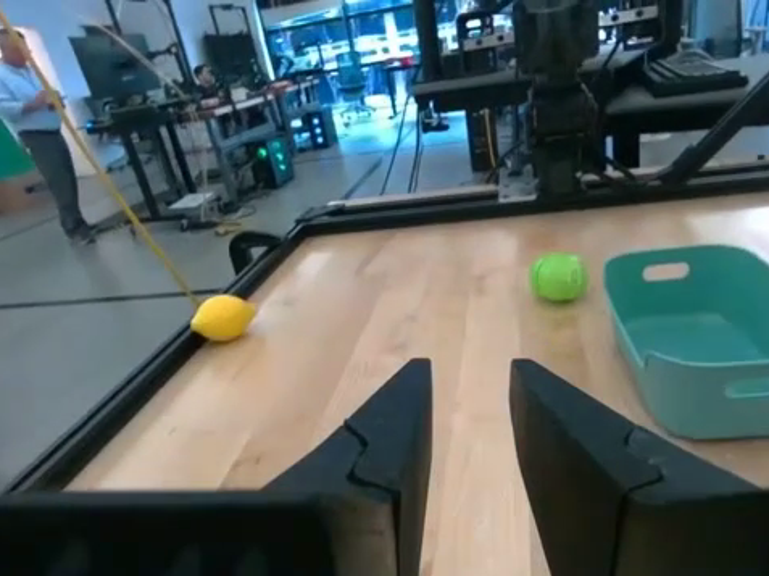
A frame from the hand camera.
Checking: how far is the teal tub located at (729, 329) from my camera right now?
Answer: 0.375 meters
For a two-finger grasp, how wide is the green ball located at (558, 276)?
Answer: 0.048 meters
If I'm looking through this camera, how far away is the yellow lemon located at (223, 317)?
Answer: 0.472 meters
